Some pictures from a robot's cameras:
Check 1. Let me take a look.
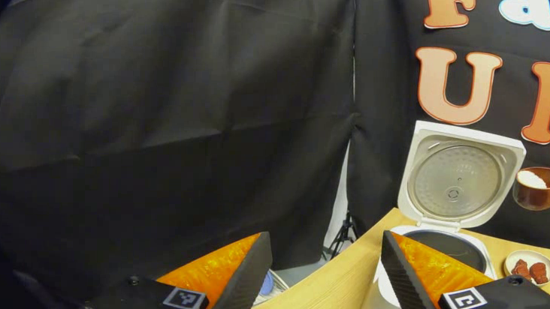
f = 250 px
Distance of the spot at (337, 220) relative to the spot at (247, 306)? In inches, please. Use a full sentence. Going straight from the spot at (247, 306) to the spot at (337, 220) covers 53.7 inches.
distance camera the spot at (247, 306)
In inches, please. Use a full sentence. From the viewpoint of this photo, the spot at (247, 306) is 3.9 inches away.
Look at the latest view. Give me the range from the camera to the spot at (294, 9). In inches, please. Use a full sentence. The image puts the spot at (294, 9) at a depth of 26.6 inches.
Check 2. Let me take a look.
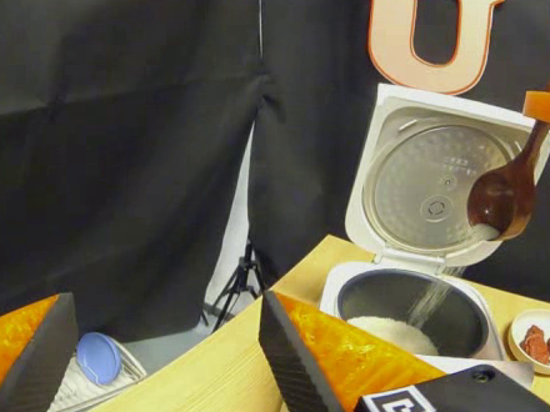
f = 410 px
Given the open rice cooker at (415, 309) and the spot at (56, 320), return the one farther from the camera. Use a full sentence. Given the open rice cooker at (415, 309) and the spot at (56, 320), the farther one from the lens is the open rice cooker at (415, 309).
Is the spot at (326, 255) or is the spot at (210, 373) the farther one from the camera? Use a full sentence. Of the spot at (326, 255) and the spot at (210, 373), the one farther from the camera is the spot at (326, 255).
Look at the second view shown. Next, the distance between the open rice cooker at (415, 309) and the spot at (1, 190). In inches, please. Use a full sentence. The actual distance between the open rice cooker at (415, 309) and the spot at (1, 190) is close to 25.5 inches.
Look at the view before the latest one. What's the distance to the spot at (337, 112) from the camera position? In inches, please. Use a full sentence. The depth of the spot at (337, 112) is 39.8 inches.
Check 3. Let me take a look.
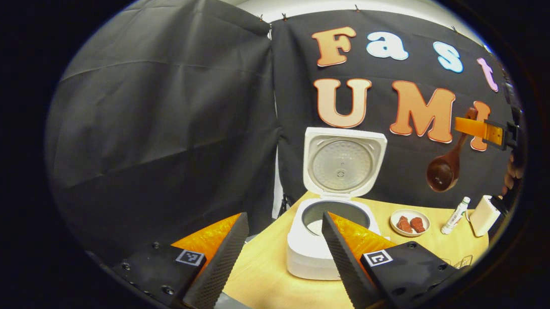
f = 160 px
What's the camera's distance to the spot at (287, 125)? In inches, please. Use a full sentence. The camera's distance to the spot at (287, 125) comes out to 43.8 inches.
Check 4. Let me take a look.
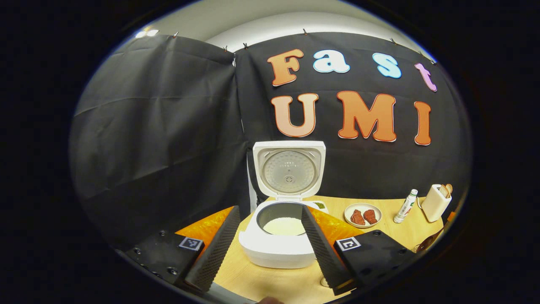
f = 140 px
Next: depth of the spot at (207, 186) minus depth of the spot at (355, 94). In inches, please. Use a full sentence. The distance from the camera to the spot at (207, 186) exceeds that to the spot at (355, 94) by 8.7 inches.
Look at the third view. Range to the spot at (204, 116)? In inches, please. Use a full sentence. The camera's distance to the spot at (204, 116) comes out to 24.9 inches.
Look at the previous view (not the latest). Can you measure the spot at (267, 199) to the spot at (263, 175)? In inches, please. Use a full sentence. The estimated distance from the spot at (263, 175) to the spot at (267, 199) is 11.2 inches.
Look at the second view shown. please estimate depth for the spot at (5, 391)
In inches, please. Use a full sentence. From where the picture was taken, the spot at (5, 391) is about 2.9 inches away.
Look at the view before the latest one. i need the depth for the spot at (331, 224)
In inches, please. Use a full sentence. Seen from the camera, the spot at (331, 224) lies at a depth of 4.6 inches.
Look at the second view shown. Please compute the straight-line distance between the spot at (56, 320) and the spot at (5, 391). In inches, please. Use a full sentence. A straight line from the spot at (56, 320) to the spot at (5, 391) would be 1.9 inches long.
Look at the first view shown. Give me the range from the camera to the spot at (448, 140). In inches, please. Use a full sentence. Seen from the camera, the spot at (448, 140) lies at a depth of 13.9 inches.
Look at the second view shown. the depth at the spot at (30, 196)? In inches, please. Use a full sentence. Along the camera's viewing axis, the spot at (30, 196) is 21.7 inches out.
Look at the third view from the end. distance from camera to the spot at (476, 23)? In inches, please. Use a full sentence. In camera coordinates, the spot at (476, 23) has a depth of 28.2 inches.
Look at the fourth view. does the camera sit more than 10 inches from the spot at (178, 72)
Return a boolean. true
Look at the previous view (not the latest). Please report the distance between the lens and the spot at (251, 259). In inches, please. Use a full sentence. The spot at (251, 259) lies at roughly 15.8 inches from the camera.
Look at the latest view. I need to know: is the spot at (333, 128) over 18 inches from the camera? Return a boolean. true
